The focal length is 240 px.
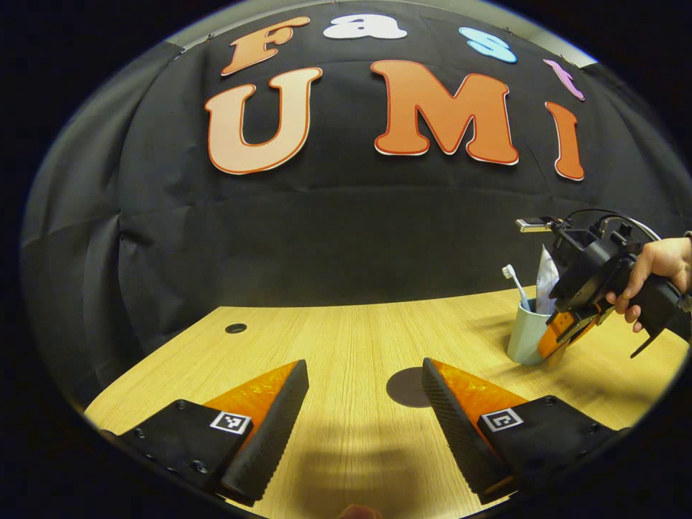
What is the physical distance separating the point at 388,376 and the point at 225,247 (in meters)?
0.52

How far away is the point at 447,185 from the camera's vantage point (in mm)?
484

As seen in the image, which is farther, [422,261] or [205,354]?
[422,261]

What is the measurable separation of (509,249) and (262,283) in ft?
2.33

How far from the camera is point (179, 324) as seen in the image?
0.59m

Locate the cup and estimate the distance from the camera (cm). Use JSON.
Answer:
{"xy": [523, 335], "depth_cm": 26.9}

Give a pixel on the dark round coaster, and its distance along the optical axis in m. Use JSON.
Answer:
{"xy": [406, 387], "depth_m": 0.291}

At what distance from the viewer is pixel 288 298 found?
617mm

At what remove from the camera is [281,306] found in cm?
62.9

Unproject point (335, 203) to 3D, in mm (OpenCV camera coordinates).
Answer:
(-25, -145, 512)

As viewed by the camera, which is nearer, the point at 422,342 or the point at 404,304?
the point at 422,342

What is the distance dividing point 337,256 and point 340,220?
9.9cm

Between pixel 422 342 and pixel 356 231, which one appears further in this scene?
pixel 356 231

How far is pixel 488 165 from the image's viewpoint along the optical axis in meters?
0.45

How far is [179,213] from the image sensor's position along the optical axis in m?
0.52

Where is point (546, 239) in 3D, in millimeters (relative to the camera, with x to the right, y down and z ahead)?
(624, -77, 517)

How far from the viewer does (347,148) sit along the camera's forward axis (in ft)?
1.51

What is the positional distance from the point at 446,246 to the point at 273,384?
0.54m

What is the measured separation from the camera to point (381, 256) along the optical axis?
561mm
